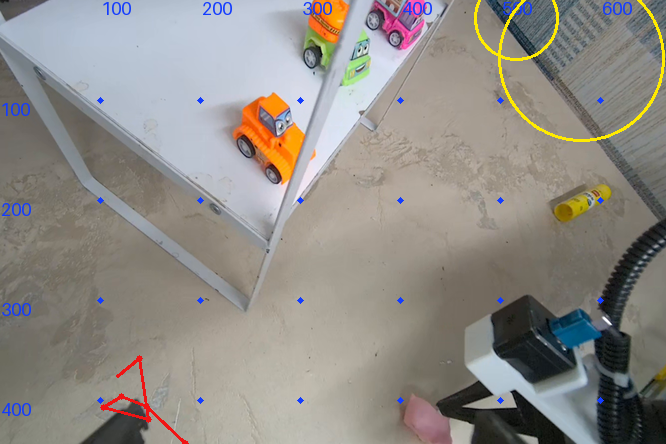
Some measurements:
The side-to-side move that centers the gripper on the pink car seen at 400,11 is 7 cm right.
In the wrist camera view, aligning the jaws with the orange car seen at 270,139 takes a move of 2 cm left and 5 cm up.
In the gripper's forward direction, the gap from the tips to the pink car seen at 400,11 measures 24 cm.
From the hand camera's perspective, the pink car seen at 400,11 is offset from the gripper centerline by 12 cm up.
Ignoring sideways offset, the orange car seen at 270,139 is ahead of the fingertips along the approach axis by 13 cm.
